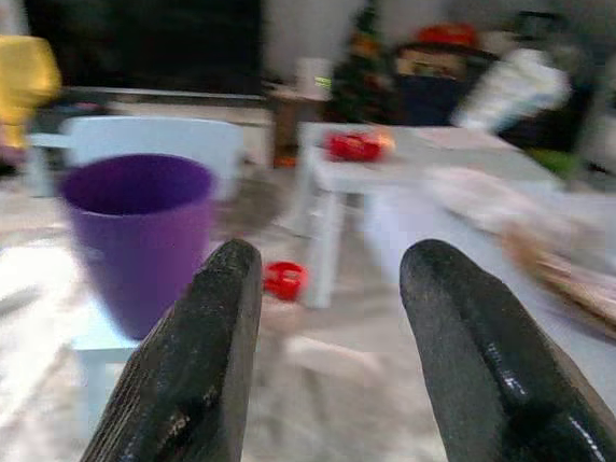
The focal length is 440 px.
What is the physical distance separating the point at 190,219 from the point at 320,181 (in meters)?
0.51

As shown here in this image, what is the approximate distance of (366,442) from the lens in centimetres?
100.6

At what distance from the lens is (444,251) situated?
9.1 centimetres

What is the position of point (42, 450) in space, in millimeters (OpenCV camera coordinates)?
(-578, 478, 930)

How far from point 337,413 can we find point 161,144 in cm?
75.9

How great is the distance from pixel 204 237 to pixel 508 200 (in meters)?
0.55

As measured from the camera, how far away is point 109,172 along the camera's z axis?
857 mm

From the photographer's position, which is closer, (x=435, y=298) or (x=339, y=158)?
(x=435, y=298)

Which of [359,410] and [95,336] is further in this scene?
[359,410]

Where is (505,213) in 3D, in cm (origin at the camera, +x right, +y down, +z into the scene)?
(18.1, -1.6, 40.6)

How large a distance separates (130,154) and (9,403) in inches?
27.02

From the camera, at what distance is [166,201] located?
91.9 cm

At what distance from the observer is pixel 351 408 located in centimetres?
108.3

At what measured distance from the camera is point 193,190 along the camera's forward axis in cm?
89.4

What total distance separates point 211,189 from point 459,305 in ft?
2.61

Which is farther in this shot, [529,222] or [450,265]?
[529,222]

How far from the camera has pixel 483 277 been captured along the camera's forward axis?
7.9 cm

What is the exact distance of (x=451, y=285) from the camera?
7.7cm

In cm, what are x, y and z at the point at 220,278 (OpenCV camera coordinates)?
(-1.5, 0.8, 7.3)

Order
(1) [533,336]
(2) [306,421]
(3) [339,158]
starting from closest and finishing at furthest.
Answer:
(1) [533,336] → (2) [306,421] → (3) [339,158]

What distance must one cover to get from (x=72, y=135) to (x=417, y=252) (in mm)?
1009

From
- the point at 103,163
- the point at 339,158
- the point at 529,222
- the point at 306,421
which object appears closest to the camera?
the point at 529,222

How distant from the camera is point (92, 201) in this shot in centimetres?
84.2
